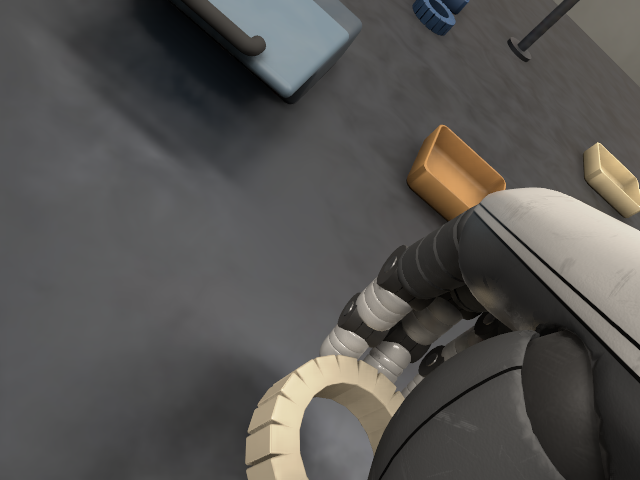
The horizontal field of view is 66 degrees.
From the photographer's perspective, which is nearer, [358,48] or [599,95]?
[358,48]

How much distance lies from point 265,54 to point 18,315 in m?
0.23

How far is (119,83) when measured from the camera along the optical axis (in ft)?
1.16

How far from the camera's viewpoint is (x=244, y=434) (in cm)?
27.2

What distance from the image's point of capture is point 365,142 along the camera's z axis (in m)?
0.49

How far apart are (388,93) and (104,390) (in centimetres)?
44.5

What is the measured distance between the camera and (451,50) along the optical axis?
29.59 inches

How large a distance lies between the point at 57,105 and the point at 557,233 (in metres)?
0.31

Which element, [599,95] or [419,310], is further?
[599,95]

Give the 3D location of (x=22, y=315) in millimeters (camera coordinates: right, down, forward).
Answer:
(-145, 37, 242)

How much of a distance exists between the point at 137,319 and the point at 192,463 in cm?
8.1

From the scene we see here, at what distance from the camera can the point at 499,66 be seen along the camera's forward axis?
2.750ft

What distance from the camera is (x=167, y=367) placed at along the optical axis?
0.27 m

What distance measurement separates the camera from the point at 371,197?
0.45 meters

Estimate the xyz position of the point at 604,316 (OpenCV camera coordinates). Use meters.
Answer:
(0.052, 0.014, 0.091)

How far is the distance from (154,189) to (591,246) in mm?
274

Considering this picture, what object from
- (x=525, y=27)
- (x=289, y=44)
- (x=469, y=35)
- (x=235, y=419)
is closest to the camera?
(x=235, y=419)

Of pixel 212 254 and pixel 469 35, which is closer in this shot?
pixel 212 254

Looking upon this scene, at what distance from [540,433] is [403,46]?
644mm

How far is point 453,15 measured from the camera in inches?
33.17

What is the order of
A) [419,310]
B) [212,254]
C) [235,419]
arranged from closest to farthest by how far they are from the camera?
[419,310]
[235,419]
[212,254]

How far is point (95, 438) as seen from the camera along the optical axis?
0.761 ft

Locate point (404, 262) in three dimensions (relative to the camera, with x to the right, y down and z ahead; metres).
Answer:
(0.036, 0.010, 0.211)
